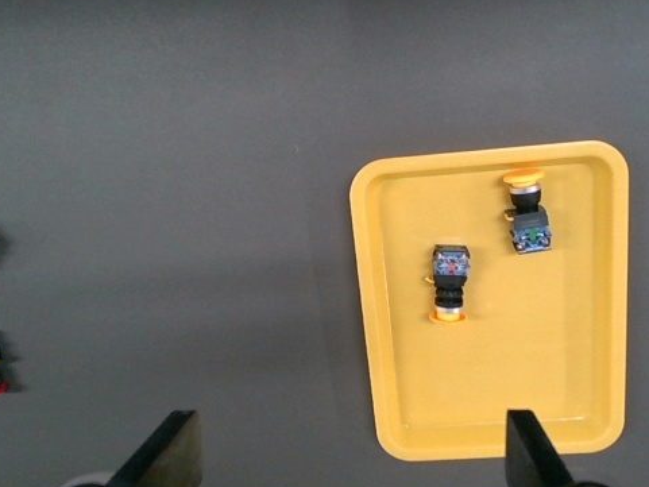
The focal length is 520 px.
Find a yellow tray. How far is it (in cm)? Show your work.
Position in the image: (537, 344)
Edges: (363, 308), (626, 294)
Size in the image = sqrt((626 - 363)^2 + (308 - 294)^2) = 263 px
Real size: about 26.5 cm
Distance from the camera = focal length * real size / size in the image = 520 * 26.5 / 263 = 52.4 cm
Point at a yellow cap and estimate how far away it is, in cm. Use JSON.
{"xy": [522, 178], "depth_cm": 49.4}
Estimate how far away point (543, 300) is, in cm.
55.3
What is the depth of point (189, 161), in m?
0.543
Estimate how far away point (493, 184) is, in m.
0.526
